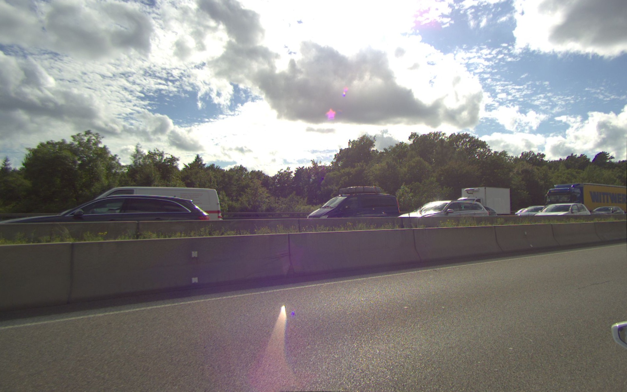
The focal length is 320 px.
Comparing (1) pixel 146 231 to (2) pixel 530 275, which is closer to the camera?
(1) pixel 146 231

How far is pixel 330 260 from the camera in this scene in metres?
6.80

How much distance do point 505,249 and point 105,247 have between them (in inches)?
408

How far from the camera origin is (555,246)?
1072 centimetres

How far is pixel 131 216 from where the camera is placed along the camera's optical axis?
7535 mm

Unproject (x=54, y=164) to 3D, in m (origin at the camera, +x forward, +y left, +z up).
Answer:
(27.85, 22.69, 2.81)

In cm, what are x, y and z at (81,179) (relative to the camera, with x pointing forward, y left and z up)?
(3333, 2425, 188)

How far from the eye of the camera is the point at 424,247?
27.3 feet

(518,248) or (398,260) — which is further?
(518,248)

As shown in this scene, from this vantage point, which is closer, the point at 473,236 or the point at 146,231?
the point at 146,231

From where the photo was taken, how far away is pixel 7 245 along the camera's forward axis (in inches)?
171

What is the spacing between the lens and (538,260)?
8.10 m

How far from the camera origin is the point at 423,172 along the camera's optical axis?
6587cm

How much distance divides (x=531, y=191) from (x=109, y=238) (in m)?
75.2

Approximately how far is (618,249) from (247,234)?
11963 millimetres

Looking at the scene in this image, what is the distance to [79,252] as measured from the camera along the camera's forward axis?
474cm

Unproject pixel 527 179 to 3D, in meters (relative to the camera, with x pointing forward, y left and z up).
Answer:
(64.74, -42.57, 3.74)

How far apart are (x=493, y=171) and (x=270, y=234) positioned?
66671 mm

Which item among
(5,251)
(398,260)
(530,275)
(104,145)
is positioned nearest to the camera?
(5,251)

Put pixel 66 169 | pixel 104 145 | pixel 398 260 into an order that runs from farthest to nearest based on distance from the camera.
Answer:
pixel 104 145, pixel 66 169, pixel 398 260

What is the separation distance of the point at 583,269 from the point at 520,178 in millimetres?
64014

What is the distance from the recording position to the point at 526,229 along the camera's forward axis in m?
11.0

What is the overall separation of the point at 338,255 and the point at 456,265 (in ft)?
9.26
